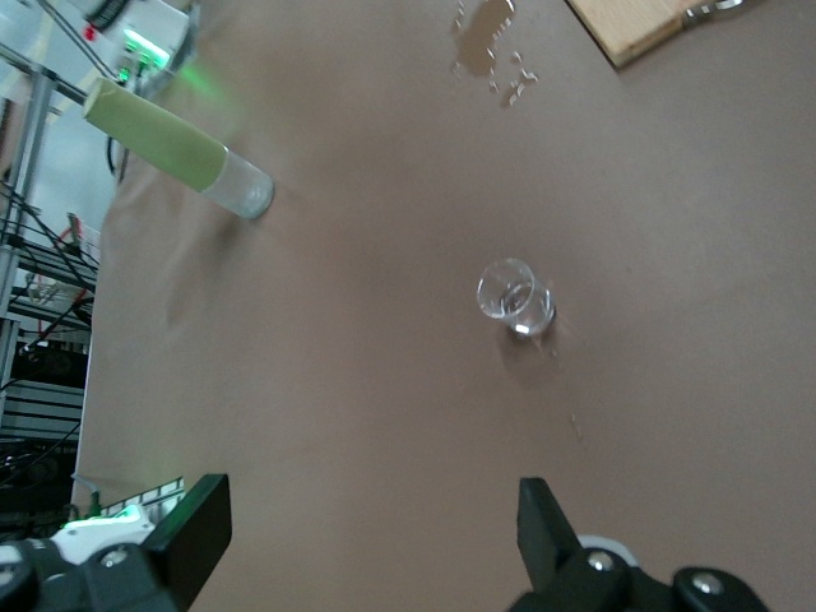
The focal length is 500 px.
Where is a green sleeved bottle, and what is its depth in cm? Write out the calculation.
Pixel: (179, 156)
Edges: (165, 172), (192, 126)
Size in pixels = √((192 - 165)² + (172 - 126)²) = 53 px
True size ≈ 6.6 cm
Depth = focal length × true size / size in pixels = 500 × 6.6 / 53 = 62.3 cm
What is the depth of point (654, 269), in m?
0.39
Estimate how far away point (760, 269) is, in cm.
34.9
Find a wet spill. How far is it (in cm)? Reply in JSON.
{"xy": [485, 42], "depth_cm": 56.3}
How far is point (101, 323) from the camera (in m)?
0.86
